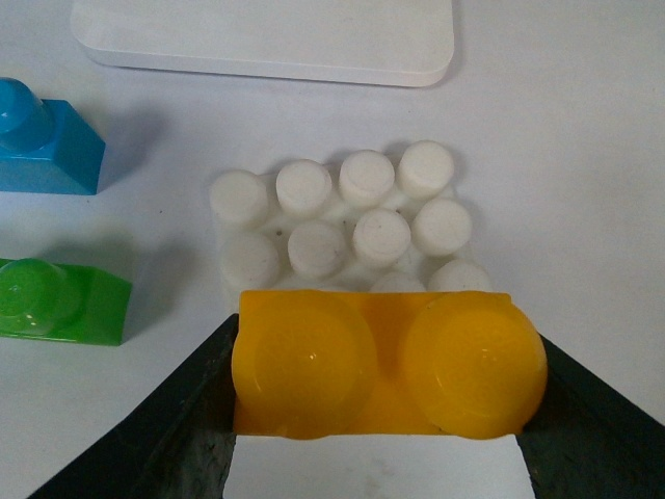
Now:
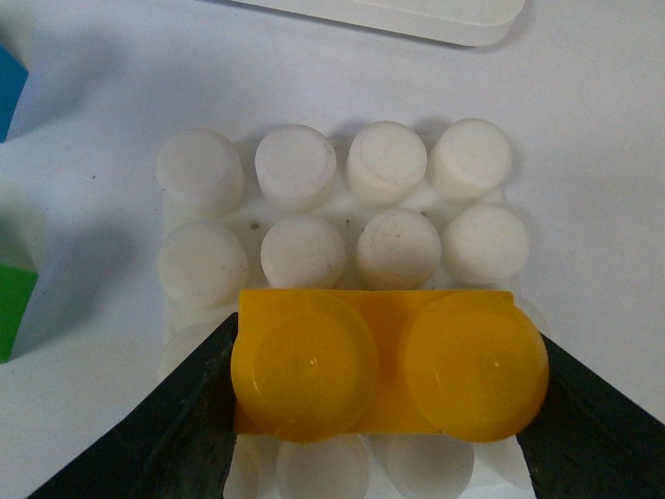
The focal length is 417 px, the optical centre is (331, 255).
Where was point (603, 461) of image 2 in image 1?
on the gripper
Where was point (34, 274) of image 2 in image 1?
[129, 283]
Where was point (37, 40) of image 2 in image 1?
[109, 119]
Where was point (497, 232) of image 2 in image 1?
[448, 217]
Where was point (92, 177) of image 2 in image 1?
[160, 211]
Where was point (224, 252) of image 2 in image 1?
[264, 250]
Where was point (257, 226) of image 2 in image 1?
[280, 232]
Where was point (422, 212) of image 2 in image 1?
[396, 209]
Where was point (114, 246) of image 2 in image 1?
[182, 258]
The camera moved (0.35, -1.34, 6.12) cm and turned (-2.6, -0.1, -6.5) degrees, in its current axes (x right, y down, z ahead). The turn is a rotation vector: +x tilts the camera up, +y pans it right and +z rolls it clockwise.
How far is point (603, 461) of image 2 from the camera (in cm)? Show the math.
In image 1: it moves with the camera, so can't triangulate
Depth by eye ≈ 6.5 cm
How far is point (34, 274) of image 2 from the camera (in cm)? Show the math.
In image 1: (129, 283)
Lens distortion: small
With the camera's turn undone = (129, 283) rotated by (2.6, 0.1, 6.5) degrees = (129, 241)
Disparity in x = 129 − 34 = 95 px
Pixels from centre = 129 − 331 = -202 px
Depth = (focal length × move right − pixels from centre × move ahead) ÷ disparity = (417 × 0.35 − (-202) × 6.12) ÷ 95 = (145.95 − (-1236.24)) ÷ 95 = 1382.19 ÷ 95 = 14.5 cm
